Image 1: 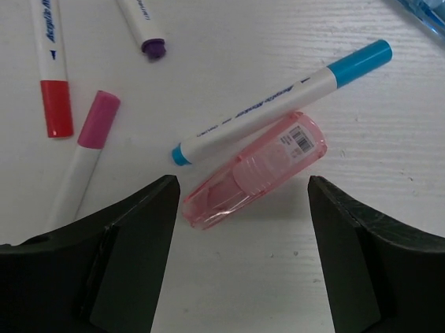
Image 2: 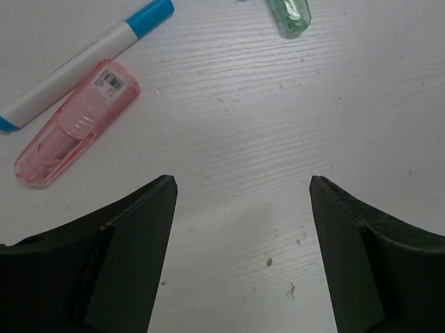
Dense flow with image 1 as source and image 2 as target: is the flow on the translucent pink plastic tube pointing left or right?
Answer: left
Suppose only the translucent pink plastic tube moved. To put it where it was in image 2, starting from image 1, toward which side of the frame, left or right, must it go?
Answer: left
